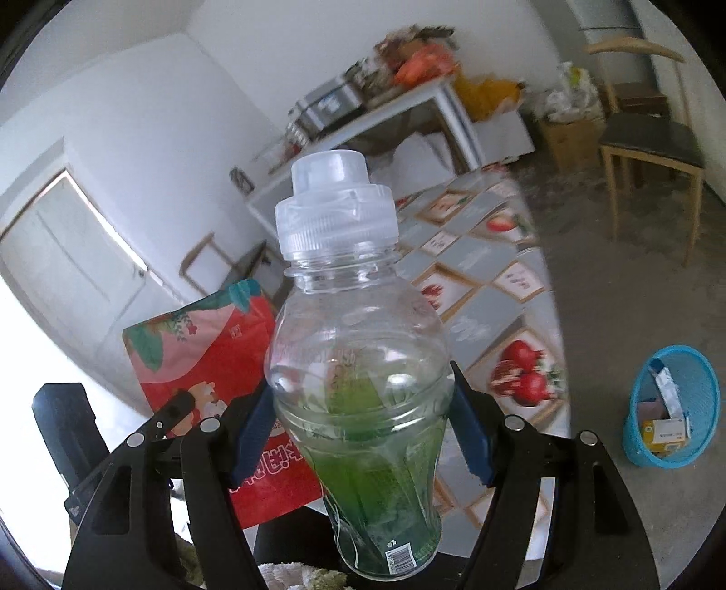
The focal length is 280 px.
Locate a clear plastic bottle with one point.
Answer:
(359, 363)

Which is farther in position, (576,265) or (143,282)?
(143,282)

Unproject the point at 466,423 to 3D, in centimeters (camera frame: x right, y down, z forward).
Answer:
(3.4, 3.9, 7.8)

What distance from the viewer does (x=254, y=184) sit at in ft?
4.406

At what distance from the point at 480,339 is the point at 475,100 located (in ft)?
5.624

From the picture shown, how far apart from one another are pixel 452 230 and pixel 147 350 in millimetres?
525

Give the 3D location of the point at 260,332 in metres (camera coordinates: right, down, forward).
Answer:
(-0.080, 0.026, 0.215)

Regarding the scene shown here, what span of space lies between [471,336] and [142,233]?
6.286ft

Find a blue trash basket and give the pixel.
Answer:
(672,418)

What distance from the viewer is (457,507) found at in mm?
199

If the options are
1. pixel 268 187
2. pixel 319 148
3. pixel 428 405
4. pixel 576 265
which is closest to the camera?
pixel 428 405

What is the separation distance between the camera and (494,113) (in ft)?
4.214

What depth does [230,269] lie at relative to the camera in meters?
1.811

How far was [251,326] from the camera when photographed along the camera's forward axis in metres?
0.213

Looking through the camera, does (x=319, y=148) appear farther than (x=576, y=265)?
Yes

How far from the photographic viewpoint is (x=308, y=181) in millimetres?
84

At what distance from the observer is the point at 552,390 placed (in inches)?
9.47

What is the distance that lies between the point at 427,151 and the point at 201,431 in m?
1.640

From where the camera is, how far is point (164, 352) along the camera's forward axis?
0.628 ft
